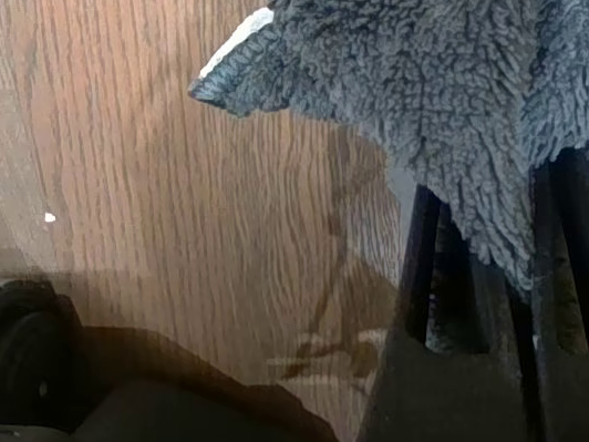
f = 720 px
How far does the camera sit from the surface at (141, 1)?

approximately 459 millimetres

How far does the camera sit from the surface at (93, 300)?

approximately 581 millimetres

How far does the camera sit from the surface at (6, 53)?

approximately 494 millimetres

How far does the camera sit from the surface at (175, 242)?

approximately 543 millimetres

